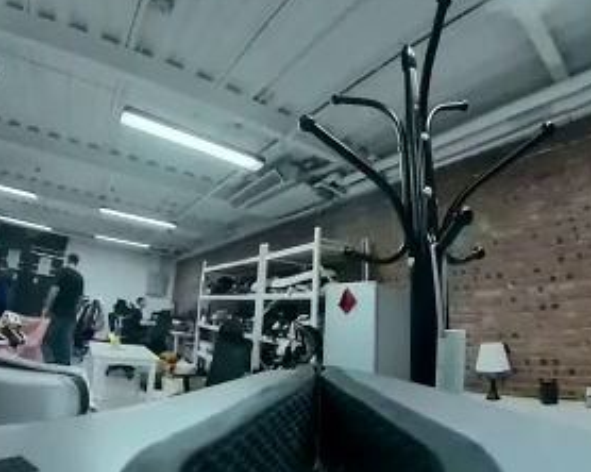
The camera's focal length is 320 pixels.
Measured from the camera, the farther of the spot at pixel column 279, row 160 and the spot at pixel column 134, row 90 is the spot at pixel column 279, row 160.
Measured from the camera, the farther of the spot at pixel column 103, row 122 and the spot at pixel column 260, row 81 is the spot at pixel column 103, row 122.
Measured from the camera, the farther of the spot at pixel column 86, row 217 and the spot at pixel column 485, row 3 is the spot at pixel column 86, row 217.
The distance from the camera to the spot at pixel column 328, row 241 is two hundred seventy-eight centimetres.
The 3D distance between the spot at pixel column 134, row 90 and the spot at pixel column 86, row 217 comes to three hundred thirty-eight centimetres.
